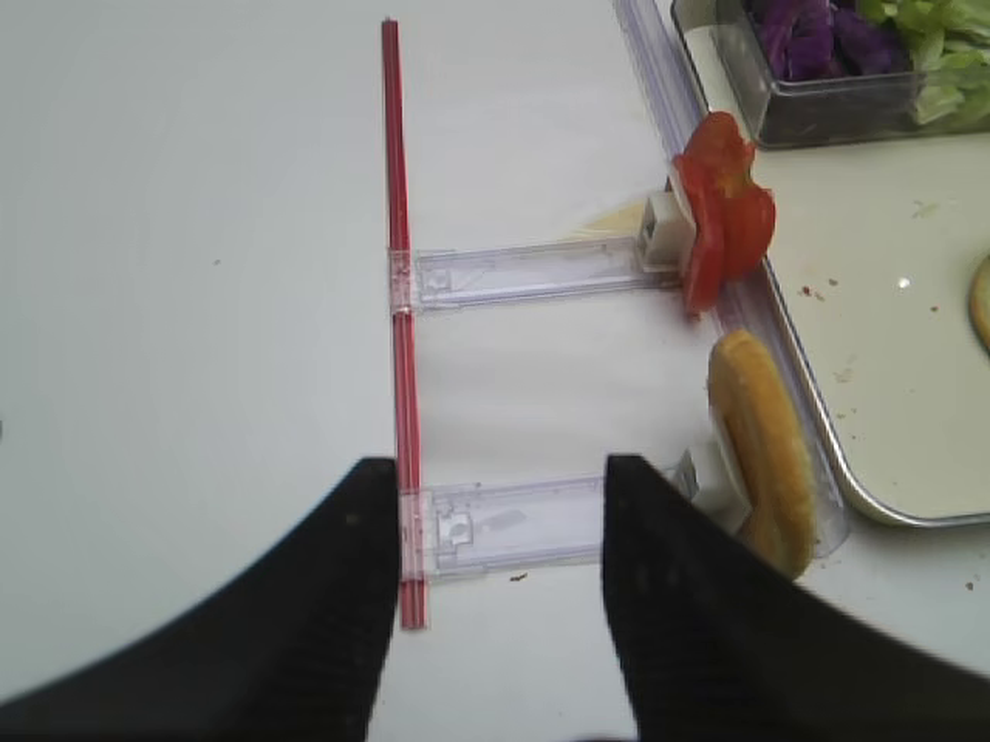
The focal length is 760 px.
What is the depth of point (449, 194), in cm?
43.8
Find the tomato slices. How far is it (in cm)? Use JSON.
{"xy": [723, 209], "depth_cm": 36.5}
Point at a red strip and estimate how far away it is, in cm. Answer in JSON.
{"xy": [399, 309], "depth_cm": 39.5}
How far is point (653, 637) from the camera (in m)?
0.091
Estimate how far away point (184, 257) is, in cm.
41.7
